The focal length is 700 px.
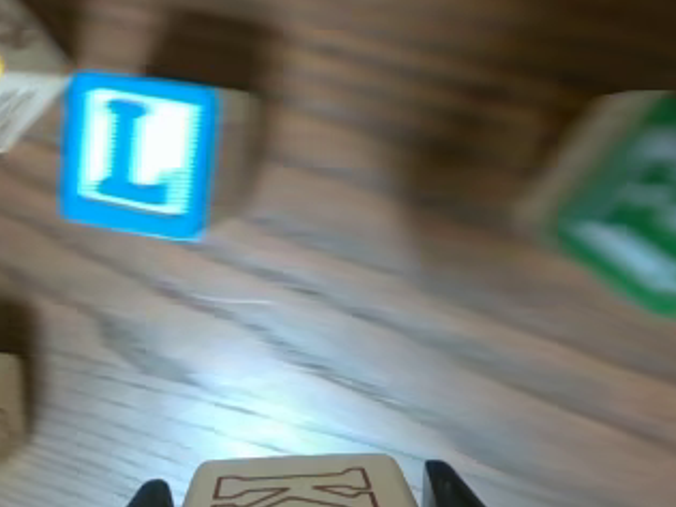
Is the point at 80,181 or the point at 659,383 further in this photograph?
the point at 659,383

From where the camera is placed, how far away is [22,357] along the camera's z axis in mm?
181

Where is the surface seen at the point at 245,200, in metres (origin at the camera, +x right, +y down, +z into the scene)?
(-0.022, -0.012, 0.164)

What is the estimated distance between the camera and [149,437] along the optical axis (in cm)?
18.0

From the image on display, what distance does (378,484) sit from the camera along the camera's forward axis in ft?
0.297

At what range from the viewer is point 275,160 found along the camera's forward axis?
0.161 metres

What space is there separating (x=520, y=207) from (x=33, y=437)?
141 mm

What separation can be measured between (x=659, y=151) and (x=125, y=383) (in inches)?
5.24

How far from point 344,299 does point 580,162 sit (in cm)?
6.0

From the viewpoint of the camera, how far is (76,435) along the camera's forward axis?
0.183 m

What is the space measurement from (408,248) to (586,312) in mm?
41

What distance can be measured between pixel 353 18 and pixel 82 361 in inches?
4.30

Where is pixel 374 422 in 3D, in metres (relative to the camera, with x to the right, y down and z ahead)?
(0.009, 0.041, 0.170)

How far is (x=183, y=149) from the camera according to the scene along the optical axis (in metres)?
0.132

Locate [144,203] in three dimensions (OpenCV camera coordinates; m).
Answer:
(-0.038, -0.010, 0.135)

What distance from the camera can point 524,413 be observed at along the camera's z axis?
0.164m

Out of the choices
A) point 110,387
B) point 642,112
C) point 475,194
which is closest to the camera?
point 642,112

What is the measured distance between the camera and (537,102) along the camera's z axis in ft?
0.497

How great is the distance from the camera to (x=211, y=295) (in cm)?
17.0

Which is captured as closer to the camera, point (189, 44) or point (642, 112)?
point (642, 112)

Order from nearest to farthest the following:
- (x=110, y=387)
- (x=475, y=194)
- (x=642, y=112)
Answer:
(x=642, y=112), (x=475, y=194), (x=110, y=387)

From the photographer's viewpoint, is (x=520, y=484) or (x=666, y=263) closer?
(x=666, y=263)

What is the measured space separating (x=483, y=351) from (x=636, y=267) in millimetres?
46
